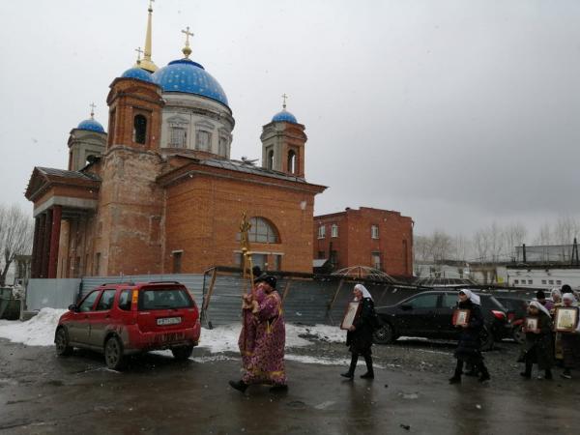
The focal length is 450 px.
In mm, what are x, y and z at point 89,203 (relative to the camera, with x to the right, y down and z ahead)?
(-11311, -790, 25297)

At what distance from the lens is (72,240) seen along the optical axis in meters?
29.7

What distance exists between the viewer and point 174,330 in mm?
8945

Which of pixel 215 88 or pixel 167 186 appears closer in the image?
pixel 167 186

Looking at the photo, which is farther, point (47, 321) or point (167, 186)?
point (167, 186)

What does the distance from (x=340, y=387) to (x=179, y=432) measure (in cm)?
299

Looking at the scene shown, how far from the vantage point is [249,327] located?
23.2 feet

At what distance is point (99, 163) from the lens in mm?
26062

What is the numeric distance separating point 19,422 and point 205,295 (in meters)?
8.32

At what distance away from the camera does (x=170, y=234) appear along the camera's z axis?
932 inches

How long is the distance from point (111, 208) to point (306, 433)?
20667mm

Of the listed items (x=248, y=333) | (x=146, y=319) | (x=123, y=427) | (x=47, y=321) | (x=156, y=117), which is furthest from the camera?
(x=156, y=117)

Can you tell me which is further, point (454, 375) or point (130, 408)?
point (454, 375)

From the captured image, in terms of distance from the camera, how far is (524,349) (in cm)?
855

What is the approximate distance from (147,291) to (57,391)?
8.20 feet

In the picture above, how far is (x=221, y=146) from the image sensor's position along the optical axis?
31.2m

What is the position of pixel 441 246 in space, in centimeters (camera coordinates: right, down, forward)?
(2390, 451, 7088)

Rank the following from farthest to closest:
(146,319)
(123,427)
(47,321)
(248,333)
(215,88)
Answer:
(215,88), (47,321), (146,319), (248,333), (123,427)

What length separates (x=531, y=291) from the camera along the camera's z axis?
22.0m

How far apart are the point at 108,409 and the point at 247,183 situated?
18159 mm

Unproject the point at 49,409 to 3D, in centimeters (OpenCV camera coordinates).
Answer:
(-316, 252, 590)

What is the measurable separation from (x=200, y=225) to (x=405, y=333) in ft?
39.0

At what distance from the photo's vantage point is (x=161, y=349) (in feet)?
28.8
